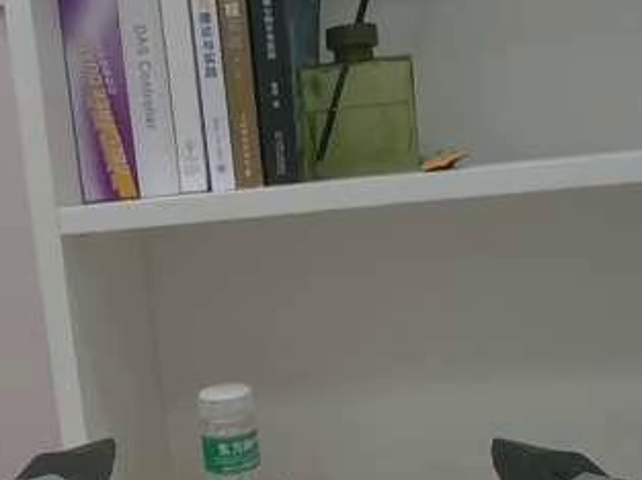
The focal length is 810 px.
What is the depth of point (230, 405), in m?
0.57
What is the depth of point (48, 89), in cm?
54.4
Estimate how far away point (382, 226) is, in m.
0.76
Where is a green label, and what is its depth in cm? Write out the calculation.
Pixel: (230, 454)
Endpoints: (203, 456), (258, 451)
Span in the image = sqrt((258 - 203)^2 + (456 - 451)^2) = 55 px
Physical span ≈ 4.0 cm
Distance from the camera = focal length * physical span / span in the image = 810 * 4.0 / 55 = 58.9 cm
